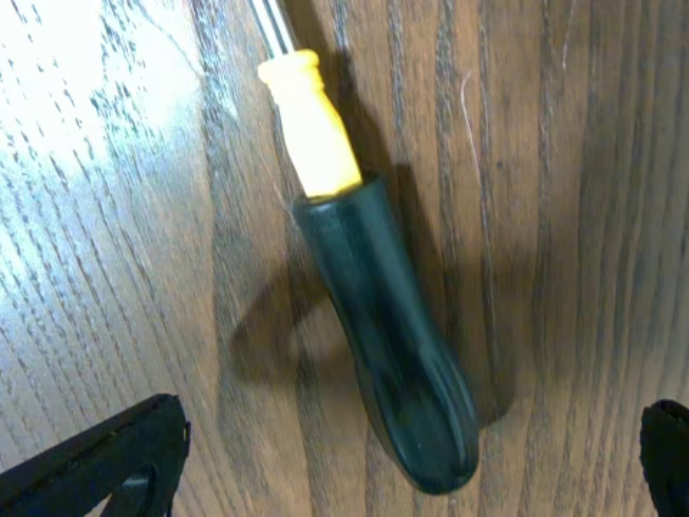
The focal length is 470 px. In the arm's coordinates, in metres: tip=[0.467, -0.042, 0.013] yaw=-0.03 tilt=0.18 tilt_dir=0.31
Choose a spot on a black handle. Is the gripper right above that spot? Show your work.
Black handle: pixel (416, 397)
Spot straight below the gripper: (409, 417)
Offset right in the image ≈ 0.002 m
Offset up in the image ≈ 0.004 m
Image right, in the arm's axes = (cos(yaw), sin(yaw)) = (cos(-0.03), sin(-0.03)) = (1.000, -0.030)
Image up, in the arm's axes = (-sin(yaw), cos(yaw)) = (0.030, 1.000)
Move = offset right × image right + offset up × image up = 0.002 × (1.000, -0.030) + 0.004 × (0.030, 1.000) = (0.002, 0.004) m
Target = tip + move = (0.467, -0.042) + (0.002, 0.004) = (0.469, -0.038) m
Length of the move = √(0.002² + 0.004²) = 0.004 m
Lined up (within 0.02 m)? 0.004 < 0.02, so yes
